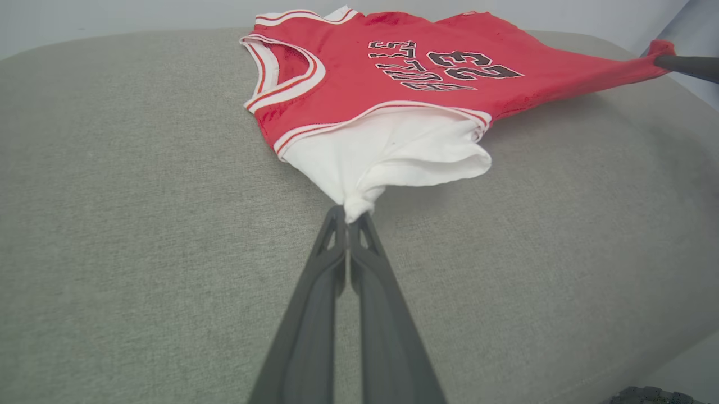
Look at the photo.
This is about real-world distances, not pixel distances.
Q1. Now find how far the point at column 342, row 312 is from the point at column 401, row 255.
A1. 5.6 cm

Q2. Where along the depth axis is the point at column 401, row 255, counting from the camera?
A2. 19.4 cm

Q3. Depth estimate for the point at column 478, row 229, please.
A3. 21.3 cm

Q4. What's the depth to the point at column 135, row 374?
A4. 13.9 cm

